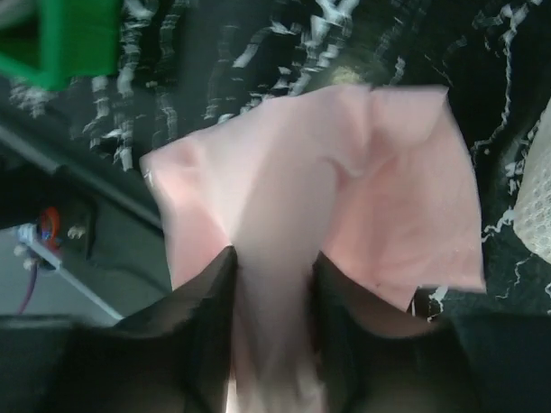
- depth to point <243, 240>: 14 centimetres.
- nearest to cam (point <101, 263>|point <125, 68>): Point <125, 68>.
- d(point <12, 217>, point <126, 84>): 19 centimetres.
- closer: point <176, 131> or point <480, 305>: Point <480, 305>.
